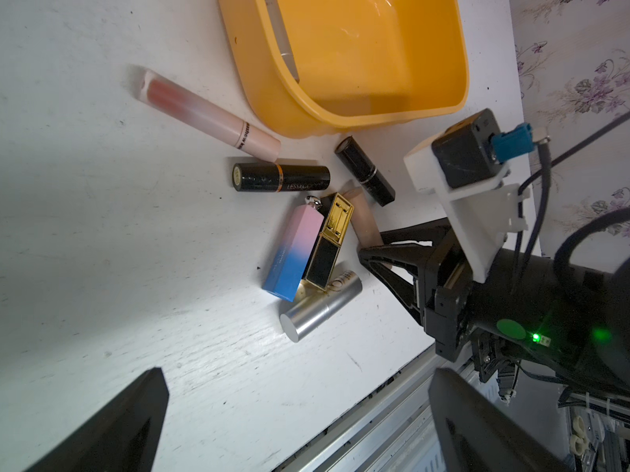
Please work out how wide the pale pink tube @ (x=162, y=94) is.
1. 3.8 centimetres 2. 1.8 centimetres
2
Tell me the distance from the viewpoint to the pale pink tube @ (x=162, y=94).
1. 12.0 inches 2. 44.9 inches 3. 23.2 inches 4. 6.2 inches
4
